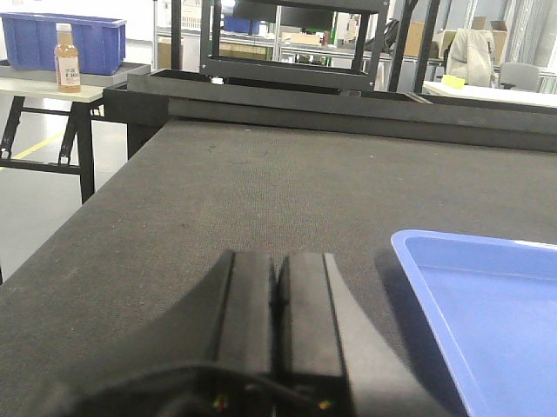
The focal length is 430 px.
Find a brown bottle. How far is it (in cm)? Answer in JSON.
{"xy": [66, 58], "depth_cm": 115.7}
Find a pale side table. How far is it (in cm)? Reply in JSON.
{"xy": [45, 88], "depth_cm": 119.2}
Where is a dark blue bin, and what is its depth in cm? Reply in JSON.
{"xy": [96, 47], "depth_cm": 128.2}
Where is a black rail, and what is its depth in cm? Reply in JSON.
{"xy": [348, 104], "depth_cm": 94.8}
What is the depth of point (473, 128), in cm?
95.5
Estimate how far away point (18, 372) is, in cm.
26.6
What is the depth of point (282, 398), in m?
0.07
